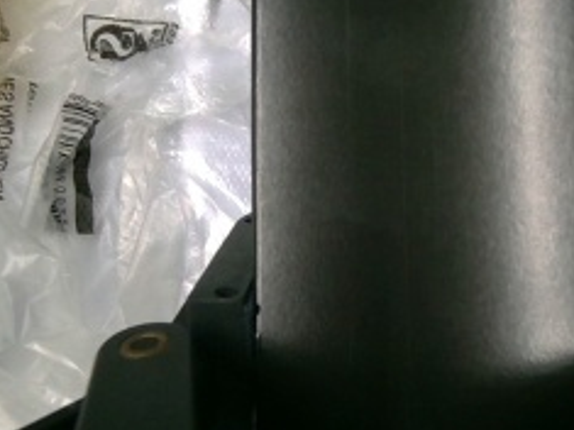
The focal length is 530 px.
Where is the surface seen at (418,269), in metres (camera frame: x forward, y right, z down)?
(0.059, 0.015, 0.006)

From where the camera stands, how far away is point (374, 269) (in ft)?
0.196

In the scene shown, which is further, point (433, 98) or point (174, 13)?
point (174, 13)

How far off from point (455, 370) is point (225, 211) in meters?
0.082

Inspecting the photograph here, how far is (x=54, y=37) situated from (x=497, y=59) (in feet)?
0.377

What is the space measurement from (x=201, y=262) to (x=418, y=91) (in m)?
0.082

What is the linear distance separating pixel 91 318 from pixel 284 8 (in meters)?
0.093

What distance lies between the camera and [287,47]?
0.065 meters

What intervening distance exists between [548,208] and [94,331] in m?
0.106

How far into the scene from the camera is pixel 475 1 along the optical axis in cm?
6.0

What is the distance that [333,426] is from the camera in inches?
2.34

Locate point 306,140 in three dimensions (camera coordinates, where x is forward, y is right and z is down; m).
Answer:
(0.063, 0.003, -0.009)

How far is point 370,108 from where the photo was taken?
0.201 feet

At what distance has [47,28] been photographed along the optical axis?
138 millimetres

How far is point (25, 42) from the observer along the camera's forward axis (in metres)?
0.139

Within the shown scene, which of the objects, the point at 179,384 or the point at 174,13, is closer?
the point at 179,384

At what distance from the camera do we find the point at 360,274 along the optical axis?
0.197ft

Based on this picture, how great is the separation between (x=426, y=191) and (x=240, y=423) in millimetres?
37

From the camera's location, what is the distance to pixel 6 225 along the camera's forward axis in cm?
12.3

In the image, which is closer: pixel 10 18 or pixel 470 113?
pixel 470 113

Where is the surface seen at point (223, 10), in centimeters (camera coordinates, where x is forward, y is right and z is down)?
(13.1, -1.5, -4.9)
